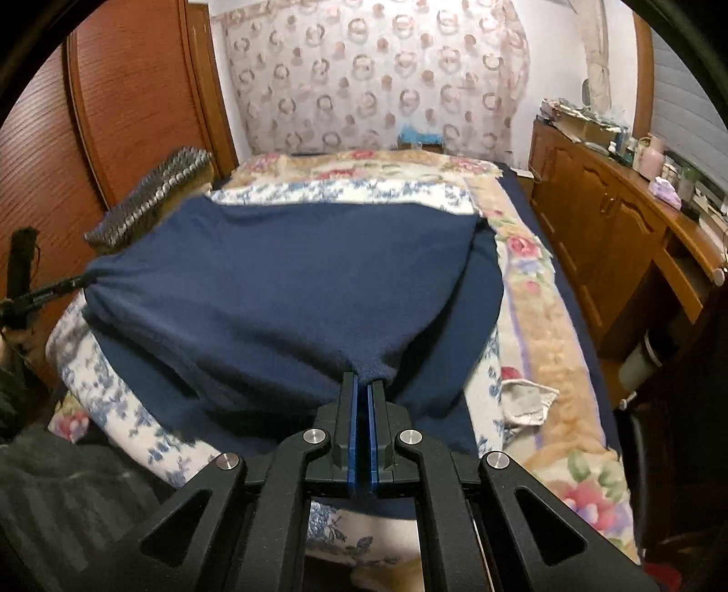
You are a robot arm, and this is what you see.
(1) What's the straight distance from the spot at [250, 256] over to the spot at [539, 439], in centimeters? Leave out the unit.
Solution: 49.0
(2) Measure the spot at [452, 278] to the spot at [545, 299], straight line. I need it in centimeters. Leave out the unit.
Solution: 49.8
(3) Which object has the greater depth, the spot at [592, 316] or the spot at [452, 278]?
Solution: spot at [592, 316]
